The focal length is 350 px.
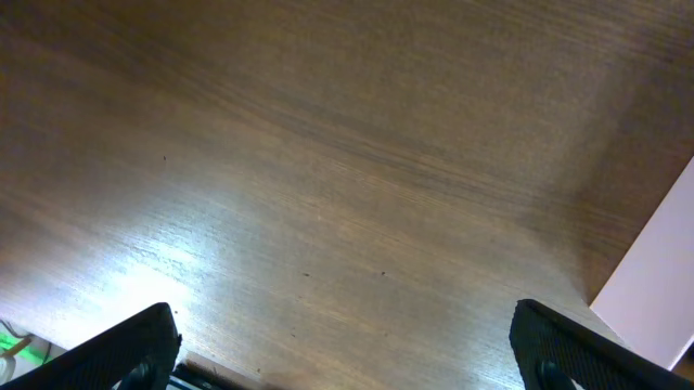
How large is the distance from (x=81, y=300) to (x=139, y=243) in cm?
12.8

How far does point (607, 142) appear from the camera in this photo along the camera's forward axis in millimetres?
316

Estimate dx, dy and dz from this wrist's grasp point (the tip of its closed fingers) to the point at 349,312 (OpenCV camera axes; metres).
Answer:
(0.002, 0.096, 0.295)

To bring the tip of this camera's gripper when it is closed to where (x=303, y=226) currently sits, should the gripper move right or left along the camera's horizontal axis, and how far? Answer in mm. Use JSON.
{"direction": "left", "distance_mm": 48}

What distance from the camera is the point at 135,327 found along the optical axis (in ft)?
0.256

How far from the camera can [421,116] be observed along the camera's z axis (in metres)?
0.342

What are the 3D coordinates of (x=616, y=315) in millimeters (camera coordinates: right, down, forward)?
(236, 105, 306)

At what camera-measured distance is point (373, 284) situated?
380 mm

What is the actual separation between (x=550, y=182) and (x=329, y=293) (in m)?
0.252

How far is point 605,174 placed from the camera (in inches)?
12.64

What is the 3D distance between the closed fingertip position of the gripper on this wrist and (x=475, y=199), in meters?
0.282

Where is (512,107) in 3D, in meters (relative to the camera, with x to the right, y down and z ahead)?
(0.152, -0.082, 0.326)

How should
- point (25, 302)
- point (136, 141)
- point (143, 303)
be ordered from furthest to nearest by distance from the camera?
point (25, 302) → point (143, 303) → point (136, 141)

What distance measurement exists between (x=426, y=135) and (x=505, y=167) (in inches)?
3.19

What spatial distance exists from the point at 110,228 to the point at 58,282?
0.120 meters

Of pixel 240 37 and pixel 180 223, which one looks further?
pixel 180 223

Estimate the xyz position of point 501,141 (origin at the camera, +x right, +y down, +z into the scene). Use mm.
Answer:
(145, -52, 333)

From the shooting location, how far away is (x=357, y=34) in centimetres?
34.0

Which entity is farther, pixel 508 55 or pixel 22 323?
pixel 22 323

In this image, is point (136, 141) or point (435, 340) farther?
point (136, 141)

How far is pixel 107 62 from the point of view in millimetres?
393

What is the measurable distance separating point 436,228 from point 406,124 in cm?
10.9

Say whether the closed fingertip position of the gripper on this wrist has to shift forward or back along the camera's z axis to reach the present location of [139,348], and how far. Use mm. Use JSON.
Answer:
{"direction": "back", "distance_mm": 17}

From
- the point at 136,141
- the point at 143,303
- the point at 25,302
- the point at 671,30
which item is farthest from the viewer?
the point at 25,302

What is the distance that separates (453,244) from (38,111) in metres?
0.508

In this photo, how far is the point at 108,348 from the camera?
0.070m

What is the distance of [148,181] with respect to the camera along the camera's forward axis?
16.11 inches
